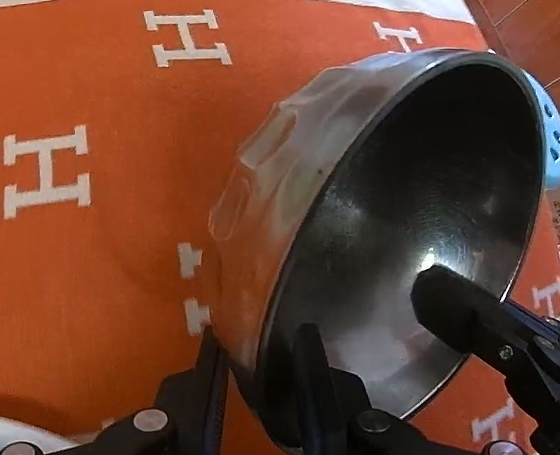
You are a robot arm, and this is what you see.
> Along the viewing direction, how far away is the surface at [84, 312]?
18.5 centimeters
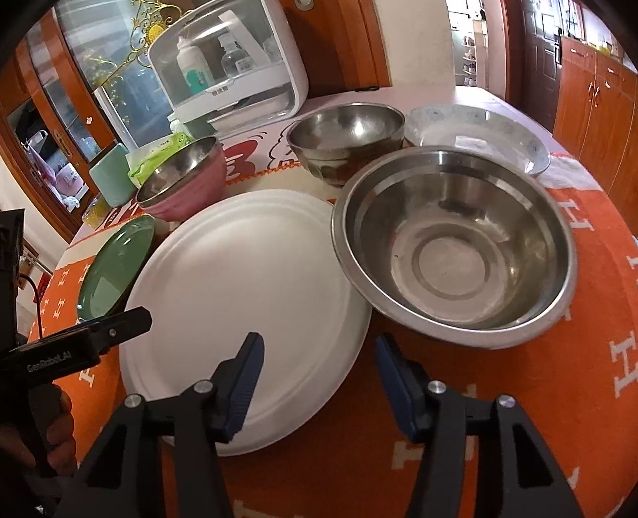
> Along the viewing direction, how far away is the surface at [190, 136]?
42.1 centimeters
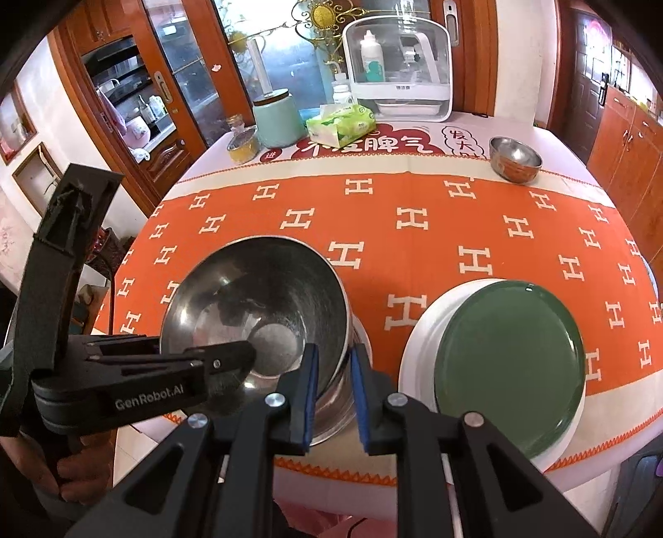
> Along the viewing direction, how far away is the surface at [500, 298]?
20.5 centimeters
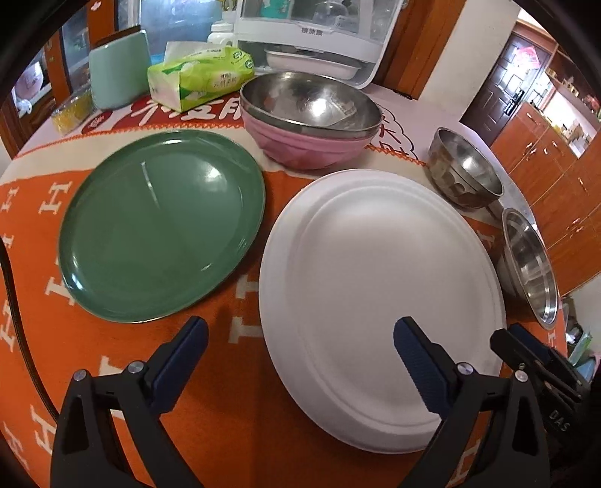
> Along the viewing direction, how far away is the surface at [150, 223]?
14.4 centimeters
